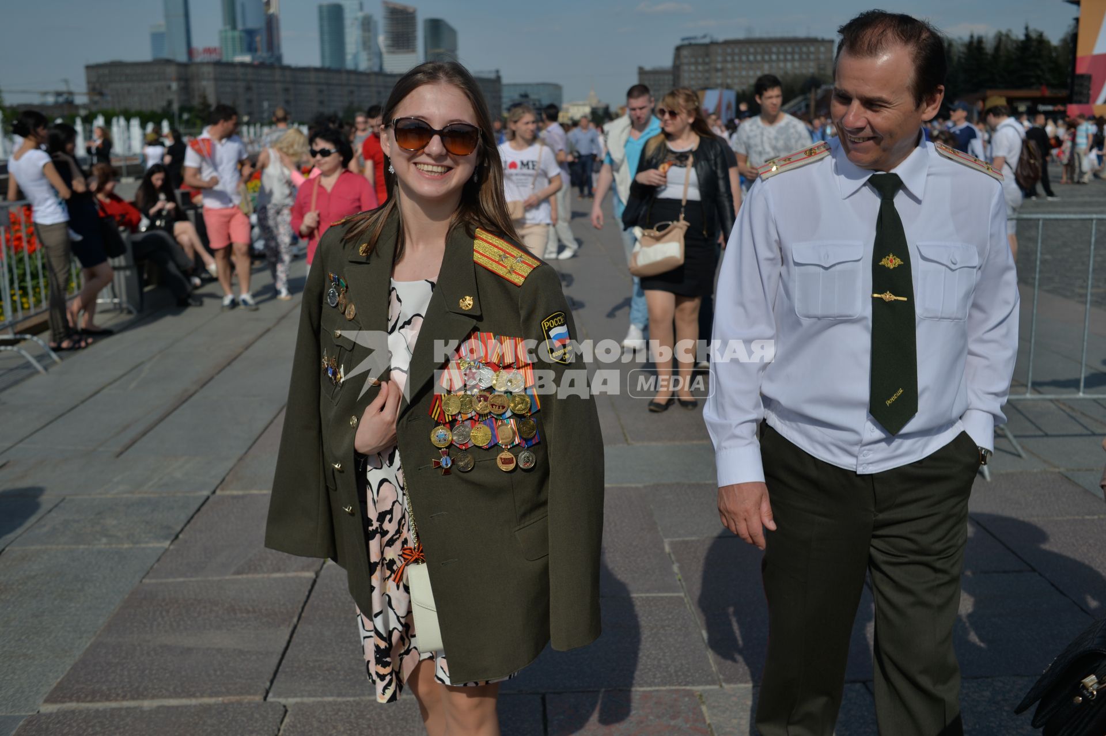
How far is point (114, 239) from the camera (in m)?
9.281
